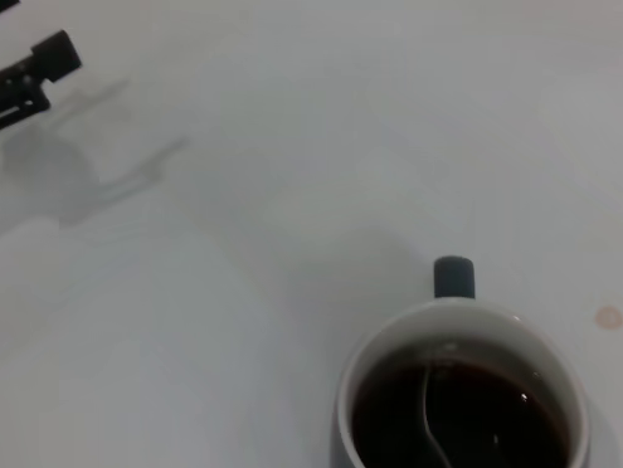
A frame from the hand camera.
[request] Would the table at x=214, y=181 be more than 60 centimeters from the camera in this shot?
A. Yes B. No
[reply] B
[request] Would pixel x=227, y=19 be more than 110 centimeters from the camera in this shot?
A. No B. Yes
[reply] A
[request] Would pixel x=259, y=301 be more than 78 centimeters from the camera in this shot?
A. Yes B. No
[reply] B
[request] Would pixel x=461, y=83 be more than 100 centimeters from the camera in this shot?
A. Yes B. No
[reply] B
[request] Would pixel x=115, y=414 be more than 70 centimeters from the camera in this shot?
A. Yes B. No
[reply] B
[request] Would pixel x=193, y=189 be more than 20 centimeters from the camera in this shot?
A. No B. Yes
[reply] B
